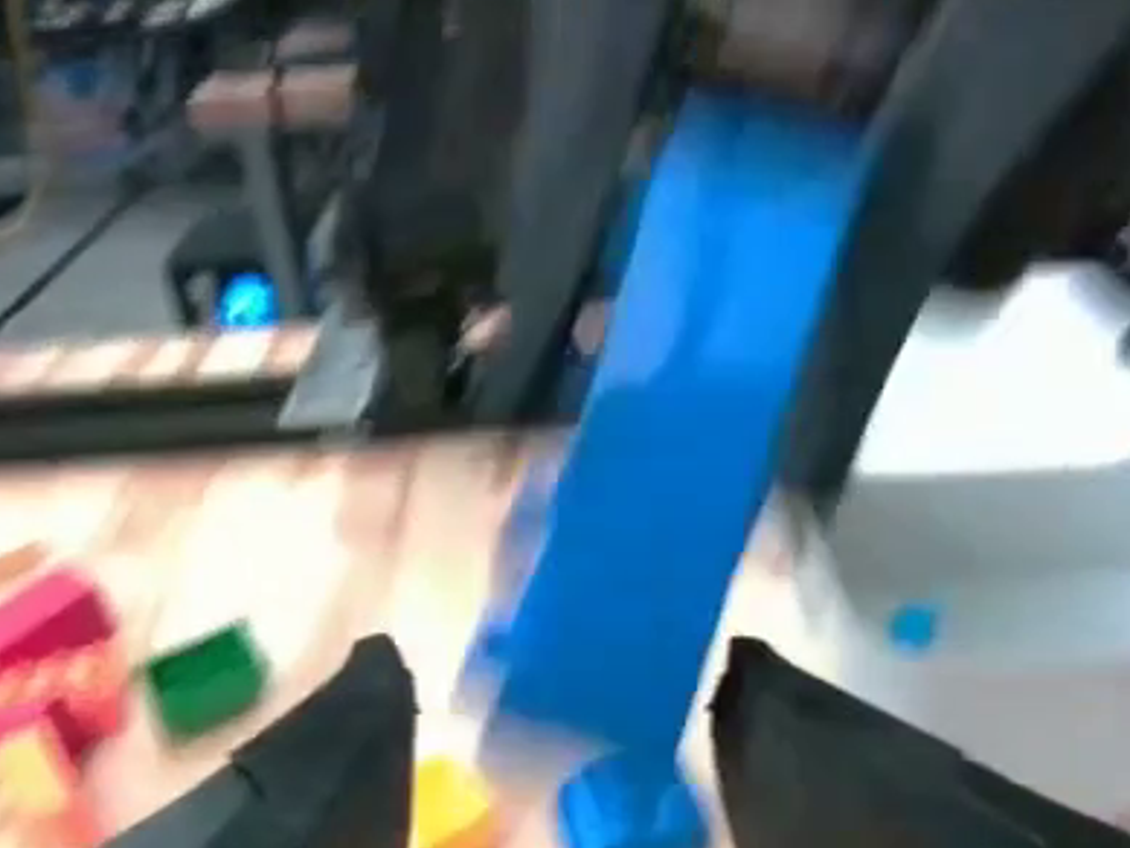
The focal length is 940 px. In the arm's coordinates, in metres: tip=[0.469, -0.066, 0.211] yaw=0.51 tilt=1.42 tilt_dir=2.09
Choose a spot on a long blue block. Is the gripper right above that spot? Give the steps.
Long blue block: pixel (759, 181)
Where the gripper would land: (560, 689)
Offset right in the image: about 0.023 m
Offset up in the image: about 0.009 m
Image right, in the arm's axes = (cos(yaw), sin(yaw)) = (cos(0.51), sin(0.51)) = (0.873, 0.488)
Image up, in the arm's axes = (-sin(yaw), cos(yaw)) = (-0.488, 0.873)
Move = offset right * image right + offset up * image up = 0.023 * (0.873, 0.488) + 0.009 * (-0.488, 0.873) = (0.016, 0.019) m
New position = tip + move = (0.469, -0.066) + (0.016, 0.019) = (0.485, -0.047) m
Distance to move = sqrt(0.016^2 + 0.019^2) = 0.025 m
Lined up (within 0.02 m)? 0.025 >= 0.02, so no
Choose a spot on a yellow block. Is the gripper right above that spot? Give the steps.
Yellow block: pixel (454, 817)
Where the gripper would land: (560, 689)
Offset right in the image: about -0.032 m
Offset up in the image: about 0.142 m, ignoring height (the point only appears below the landing spot because of the viewpoint)
Image right, in the arm's axes = (cos(yaw), sin(yaw)) = (cos(0.51), sin(0.51)) = (0.873, 0.488)
Image up, in the arm's axes = (-sin(yaw), cos(yaw)) = (-0.488, 0.873)
Move = offset right * image right + offset up * image up = -0.032 * (0.873, 0.488) + 0.142 * (-0.488, 0.873) = (-0.097, 0.108) m
New position = tip + move = (0.469, -0.066) + (-0.097, 0.108) = (0.372, 0.042) m
Distance to move = sqrt((-0.097)^2 + 0.108^2) = 0.145 m
Lined up (within 0.02 m)? 0.145 >= 0.02, so no
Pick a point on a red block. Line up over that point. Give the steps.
Red block: pixel (53, 620)
Where the gripper would land: (560, 689)
Offset right in the image: about -0.211 m
Offset up in the image: about 0.259 m
Image right, in the arm's axes = (cos(yaw), sin(yaw)) = (cos(0.51), sin(0.51)) = (0.873, 0.488)
Image up, in the arm's axes = (-sin(yaw), cos(yaw)) = (-0.488, 0.873)
Move = offset right * image right + offset up * image up = -0.211 * (0.873, 0.488) + 0.259 * (-0.488, 0.873) = (-0.311, 0.123) m
New position = tip + move = (0.469, -0.066) + (-0.311, 0.123) = (0.158, 0.057) m
Distance to move = sqrt((-0.311)^2 + 0.123^2) = 0.334 m
Already lined up (within 0.02 m)? 0.334 >= 0.02, so no
